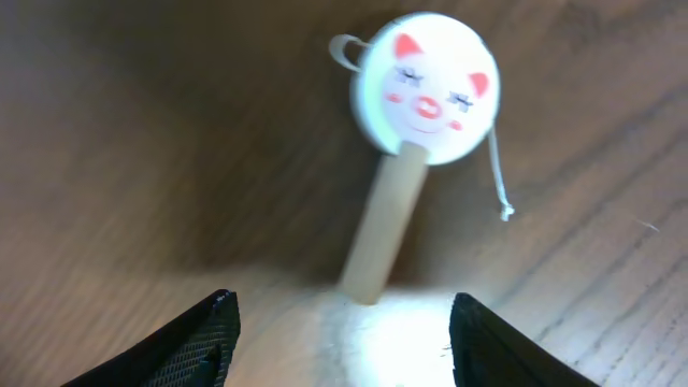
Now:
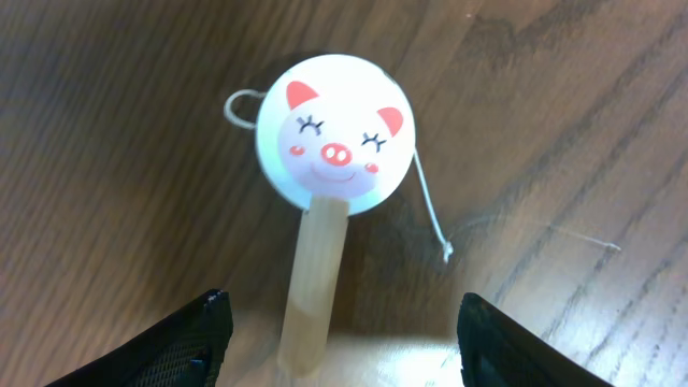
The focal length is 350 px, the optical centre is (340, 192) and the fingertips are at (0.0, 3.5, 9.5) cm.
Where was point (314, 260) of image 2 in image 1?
[393, 198]
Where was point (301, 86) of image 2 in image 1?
[408, 39]
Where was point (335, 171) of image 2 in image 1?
[425, 123]
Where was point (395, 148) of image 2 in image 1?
[478, 112]
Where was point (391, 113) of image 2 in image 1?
[481, 78]
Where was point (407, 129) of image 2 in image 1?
[491, 96]
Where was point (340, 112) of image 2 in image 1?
[438, 69]
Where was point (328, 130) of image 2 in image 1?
[425, 84]
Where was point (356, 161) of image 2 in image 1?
[444, 117]
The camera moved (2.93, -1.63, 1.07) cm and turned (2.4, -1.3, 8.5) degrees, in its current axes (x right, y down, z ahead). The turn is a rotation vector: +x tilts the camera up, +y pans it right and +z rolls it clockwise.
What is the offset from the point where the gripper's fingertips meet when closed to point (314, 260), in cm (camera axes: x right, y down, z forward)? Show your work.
In image 1: (393, 198)
Lens distortion: small
Without the rotation = (393, 198) rotated by (-2.4, 1.3, -8.5) degrees = (403, 204)
Disparity in x = 403 - 314 = 89 px
Pixels from centre = 403 - 340 = 63 px
Depth = (focal length × move right - pixels from centre × move ahead) / disparity = (350 × 2.93 - 63 × 1.07) / 89 = (1025.5 - 67.41) / 89 = 958.09 / 89 = 10.8 cm
Right of the camera = (x - centre x) × depth / focal length = (314 - 340) × 10.8 / 350 = -0.8 cm
Down from the camera = (y - centre y) × depth / focal length = (260 - 192) × 10.8 / 350 = 2.1 cm
From the fingertips = (right, down, depth) - fingertips = (-0.8, 2.1, 10.8) - (0.0, 3.5, 9.5) = (-0.8, -1.4, 1.3) cm
Is that point where the fingertips would close? no
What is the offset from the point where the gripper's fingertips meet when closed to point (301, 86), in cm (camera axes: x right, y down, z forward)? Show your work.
In image 1: (408, 39)
Lens distortion: small
Without the rotation = (408, 39) rotated by (-2.4, 1.3, -8.5) degrees = (393, 47)
Disparity in x = 393 - 301 = 92 px
Pixels from centre = 393 - 340 = 53 px
Depth = (focal length × move right - pixels from centre × move ahead) / disparity = (350 × 2.93 - 53 × 1.07) / 92 = (1025.5 - 56.71) / 92 = 968.79 / 92 = 10.5 cm
Right of the camera = (x - centre x) × depth / focal length = (301 - 340) × 10.5 / 350 = -1.2 cm
Down from the camera = (y - centre y) × depth / focal length = (86 - 192) × 10.5 / 350 = -3.2 cm
From the fingertips = (right, down, depth) - fingertips = (-1.2, -3.2, 10.5) - (0.0, 3.5, 9.5) = (-1.2, -6.7, 1.0) cm
Is that point where the fingertips would close? no
